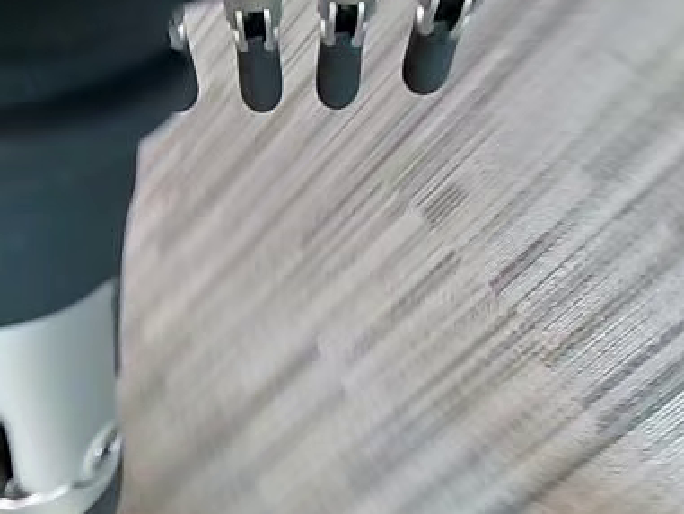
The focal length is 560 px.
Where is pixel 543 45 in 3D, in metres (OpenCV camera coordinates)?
(0.218, -0.236, 0.670)

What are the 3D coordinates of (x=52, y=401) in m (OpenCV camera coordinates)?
(-0.055, 0.028, 0.102)

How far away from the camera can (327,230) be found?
2.447 ft

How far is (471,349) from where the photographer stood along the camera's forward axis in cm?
65.0

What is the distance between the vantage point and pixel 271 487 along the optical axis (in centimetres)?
71.3

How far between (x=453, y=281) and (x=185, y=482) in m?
0.444

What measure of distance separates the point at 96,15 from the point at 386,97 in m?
0.730

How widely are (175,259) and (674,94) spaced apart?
2.117 ft

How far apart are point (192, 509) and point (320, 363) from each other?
26.7 centimetres

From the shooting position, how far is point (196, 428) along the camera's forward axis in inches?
30.49

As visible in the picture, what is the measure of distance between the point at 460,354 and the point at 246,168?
39.5 centimetres

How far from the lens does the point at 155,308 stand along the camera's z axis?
2.796ft

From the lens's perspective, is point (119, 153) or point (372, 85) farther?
point (372, 85)

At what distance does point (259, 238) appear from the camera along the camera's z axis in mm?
793

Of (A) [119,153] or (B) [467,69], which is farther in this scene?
(B) [467,69]

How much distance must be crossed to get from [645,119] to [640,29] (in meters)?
0.097

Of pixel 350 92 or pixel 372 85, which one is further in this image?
pixel 372 85

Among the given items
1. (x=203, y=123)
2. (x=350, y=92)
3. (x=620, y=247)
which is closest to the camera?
(x=350, y=92)

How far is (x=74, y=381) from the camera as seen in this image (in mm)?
102

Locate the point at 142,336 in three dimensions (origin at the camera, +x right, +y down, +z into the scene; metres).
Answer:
(-0.308, 0.126, 0.851)

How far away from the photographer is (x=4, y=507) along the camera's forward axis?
11.5 centimetres

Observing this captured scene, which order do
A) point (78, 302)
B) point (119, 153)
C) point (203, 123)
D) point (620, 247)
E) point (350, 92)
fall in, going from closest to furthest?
point (119, 153) < point (78, 302) < point (350, 92) < point (620, 247) < point (203, 123)

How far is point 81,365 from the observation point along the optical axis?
0.101 meters
